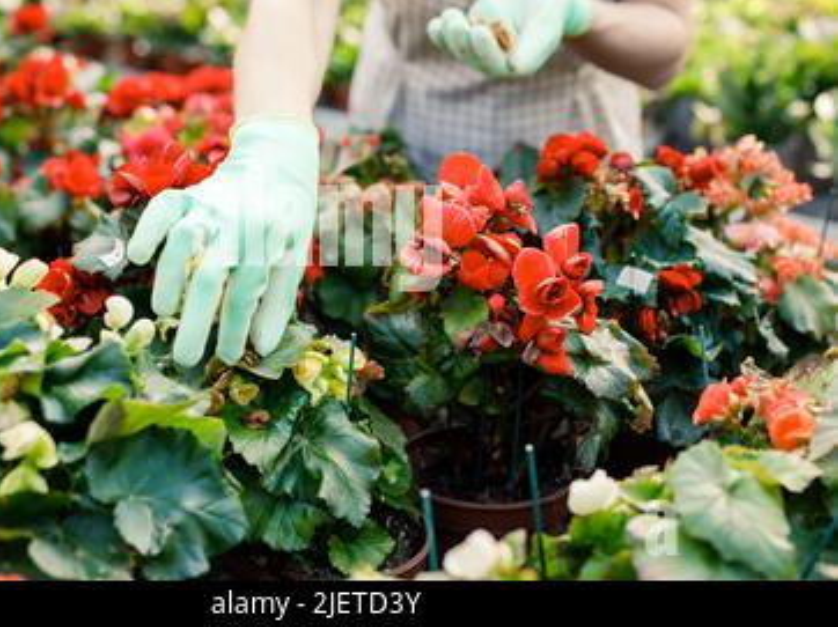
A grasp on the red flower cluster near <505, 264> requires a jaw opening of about 0.1 m.
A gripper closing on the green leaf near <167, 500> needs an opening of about 0.1 m.
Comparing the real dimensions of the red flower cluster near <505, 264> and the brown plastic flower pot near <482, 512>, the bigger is the red flower cluster.
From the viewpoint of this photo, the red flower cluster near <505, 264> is 1.4 m away.
